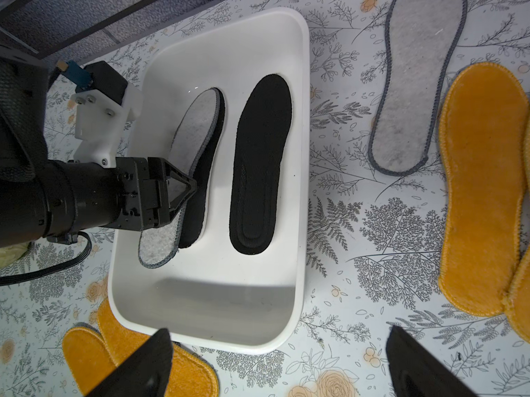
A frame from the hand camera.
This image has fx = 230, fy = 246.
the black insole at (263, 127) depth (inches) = 13
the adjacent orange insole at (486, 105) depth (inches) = 9
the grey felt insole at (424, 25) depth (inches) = 11
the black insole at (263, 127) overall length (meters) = 0.24
